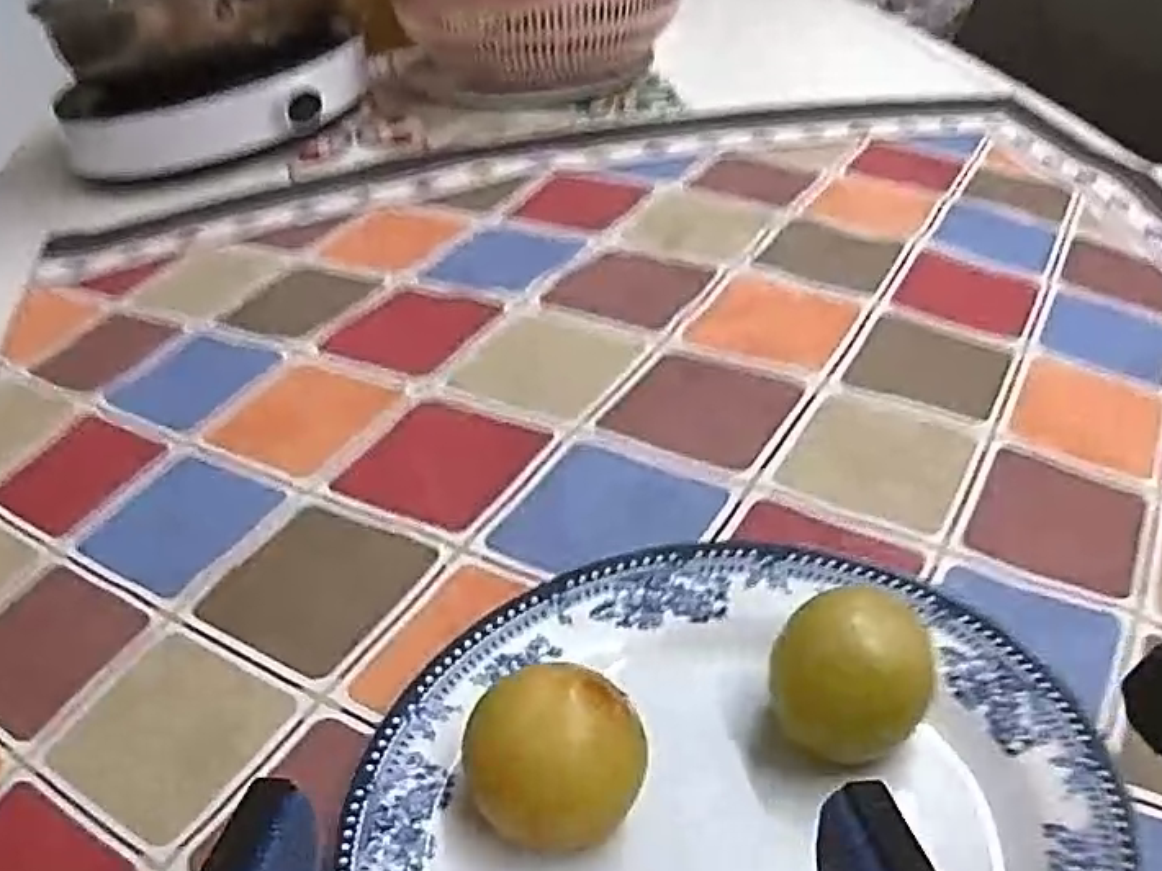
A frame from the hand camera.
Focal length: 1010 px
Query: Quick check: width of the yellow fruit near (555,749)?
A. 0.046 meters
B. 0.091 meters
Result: A
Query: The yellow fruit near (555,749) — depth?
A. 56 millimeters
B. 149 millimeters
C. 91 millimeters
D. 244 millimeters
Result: D
